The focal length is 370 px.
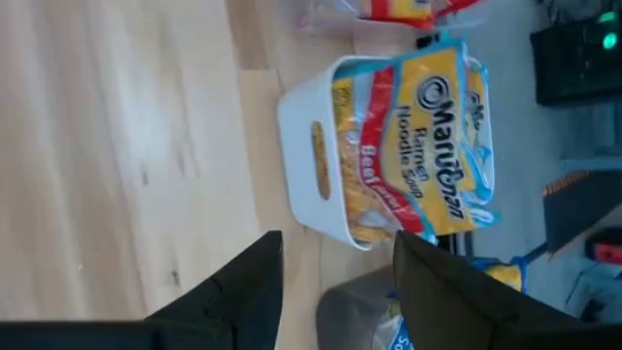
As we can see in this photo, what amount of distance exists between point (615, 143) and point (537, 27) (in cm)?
111.8

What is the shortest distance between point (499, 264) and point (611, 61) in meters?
2.32

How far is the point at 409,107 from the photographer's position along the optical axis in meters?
0.24

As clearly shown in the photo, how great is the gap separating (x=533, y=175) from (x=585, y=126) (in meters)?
0.90

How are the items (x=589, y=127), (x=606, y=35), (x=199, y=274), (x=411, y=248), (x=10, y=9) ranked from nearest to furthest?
(x=411, y=248)
(x=10, y=9)
(x=199, y=274)
(x=606, y=35)
(x=589, y=127)

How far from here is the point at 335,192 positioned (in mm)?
266

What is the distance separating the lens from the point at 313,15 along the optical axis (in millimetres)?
309

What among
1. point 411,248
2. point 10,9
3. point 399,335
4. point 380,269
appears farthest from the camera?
point 380,269

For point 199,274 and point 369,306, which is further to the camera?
point 369,306

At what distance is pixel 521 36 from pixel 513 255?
127.4 cm

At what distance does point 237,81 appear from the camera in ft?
0.99

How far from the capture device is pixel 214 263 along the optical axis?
289 mm

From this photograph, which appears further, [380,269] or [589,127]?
[589,127]

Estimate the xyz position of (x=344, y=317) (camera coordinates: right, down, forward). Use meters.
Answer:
(0.029, 0.122, 0.319)

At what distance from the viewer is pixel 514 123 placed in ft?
7.13

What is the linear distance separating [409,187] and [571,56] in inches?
99.01

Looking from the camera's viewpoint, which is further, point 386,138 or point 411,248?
point 386,138

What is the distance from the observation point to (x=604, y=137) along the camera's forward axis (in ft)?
9.08

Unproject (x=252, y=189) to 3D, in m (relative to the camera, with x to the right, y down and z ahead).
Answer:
(-0.048, 0.012, 0.309)

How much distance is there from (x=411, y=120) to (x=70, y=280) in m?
0.24

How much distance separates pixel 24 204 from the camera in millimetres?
217

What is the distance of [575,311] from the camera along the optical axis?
2.76 meters

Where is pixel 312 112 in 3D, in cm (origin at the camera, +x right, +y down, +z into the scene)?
(0.1, -4.5, 27.4)
